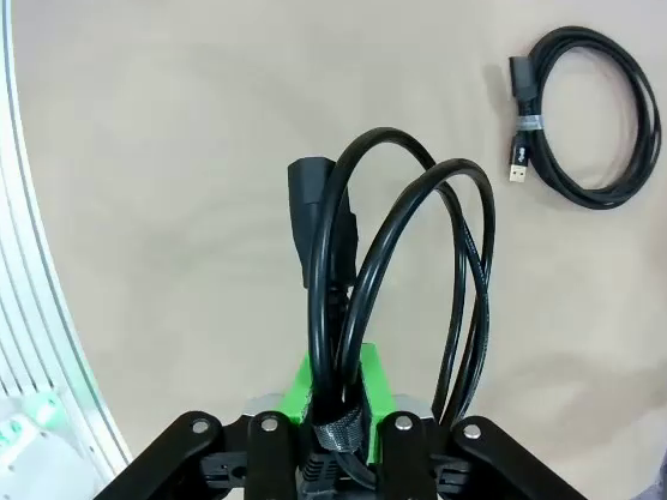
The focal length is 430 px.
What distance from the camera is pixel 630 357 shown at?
358mm

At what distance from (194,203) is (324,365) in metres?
0.197

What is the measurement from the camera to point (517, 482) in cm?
8.0

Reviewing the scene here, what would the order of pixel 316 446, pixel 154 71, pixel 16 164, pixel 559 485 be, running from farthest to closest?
1. pixel 16 164
2. pixel 154 71
3. pixel 316 446
4. pixel 559 485

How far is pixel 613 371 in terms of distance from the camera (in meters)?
0.358

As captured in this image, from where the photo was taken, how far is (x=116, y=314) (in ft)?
0.978

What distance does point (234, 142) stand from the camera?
281 millimetres

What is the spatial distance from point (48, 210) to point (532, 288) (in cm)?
38.4

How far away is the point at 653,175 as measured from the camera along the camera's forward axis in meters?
0.318

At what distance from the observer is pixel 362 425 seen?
4.95 inches

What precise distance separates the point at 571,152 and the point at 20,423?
2.272 feet

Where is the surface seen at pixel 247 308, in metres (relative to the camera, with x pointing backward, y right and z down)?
(-0.308, -0.062, 0.042)

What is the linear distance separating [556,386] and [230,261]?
30.8 cm

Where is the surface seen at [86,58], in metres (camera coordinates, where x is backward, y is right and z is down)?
(-0.255, -0.176, -0.140)

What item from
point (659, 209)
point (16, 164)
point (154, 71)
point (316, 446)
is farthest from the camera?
point (16, 164)

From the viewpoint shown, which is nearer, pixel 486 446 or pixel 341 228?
pixel 486 446

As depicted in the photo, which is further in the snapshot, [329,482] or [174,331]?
[174,331]

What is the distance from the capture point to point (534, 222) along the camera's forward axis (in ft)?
1.035

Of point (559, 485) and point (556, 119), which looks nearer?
point (559, 485)

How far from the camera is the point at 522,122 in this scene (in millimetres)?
279

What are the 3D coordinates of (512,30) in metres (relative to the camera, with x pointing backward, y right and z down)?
(-0.281, 0.136, -0.168)

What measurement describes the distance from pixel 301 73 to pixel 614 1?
290 millimetres

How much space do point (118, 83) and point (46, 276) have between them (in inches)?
11.41
